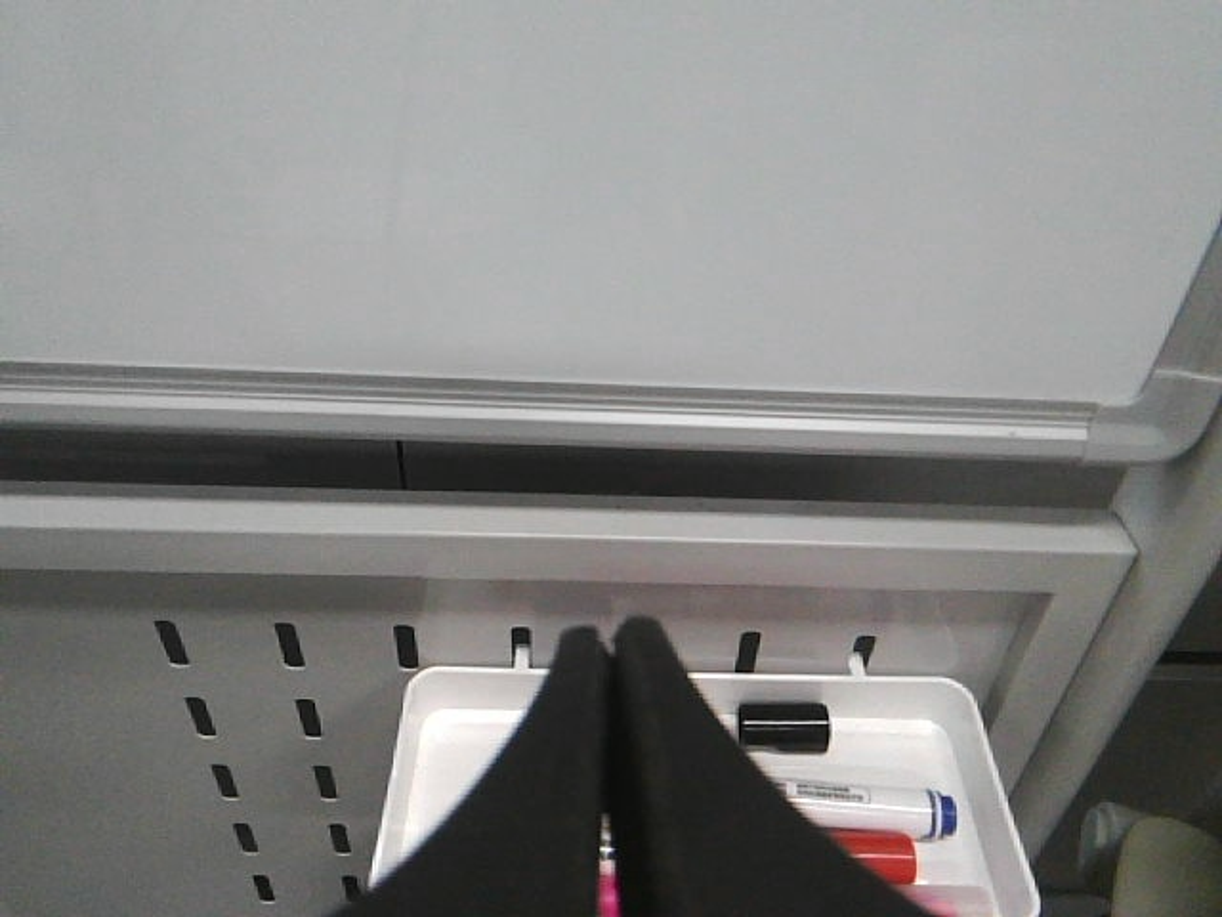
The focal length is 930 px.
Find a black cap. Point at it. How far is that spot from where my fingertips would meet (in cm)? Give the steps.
Where the fingertips would meet: at (623, 692), depth ≈ 11.7 cm
Black cap: at (783, 726), depth ≈ 32.3 cm
Ahead = object depth - fingertip depth = 32.3 - 11.7 = 20.6 cm
Right of the fingertips ≈ 5.6 cm
Down from the fingertips ≈ 6.7 cm
Distance = √(ahead² + right² + down²) = √(20.6² + 5.6² + 6.7²) = 22.4 cm
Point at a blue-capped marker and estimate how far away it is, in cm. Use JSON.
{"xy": [869, 797], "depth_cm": 30.8}
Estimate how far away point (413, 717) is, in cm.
31.2
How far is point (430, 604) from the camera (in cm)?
30.7
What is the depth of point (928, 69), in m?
0.205
